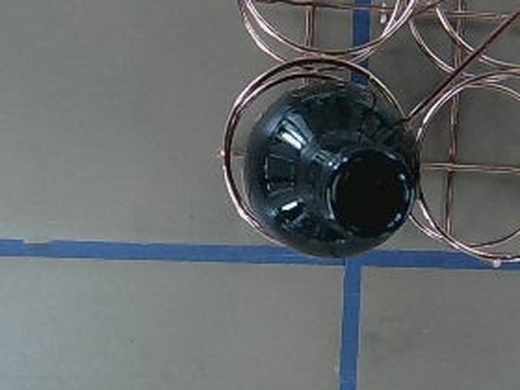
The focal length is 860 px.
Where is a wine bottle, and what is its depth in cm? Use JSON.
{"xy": [307, 138], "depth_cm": 32.3}
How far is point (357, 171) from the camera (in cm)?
24.2
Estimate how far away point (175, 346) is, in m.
0.497
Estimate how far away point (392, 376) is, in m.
0.506
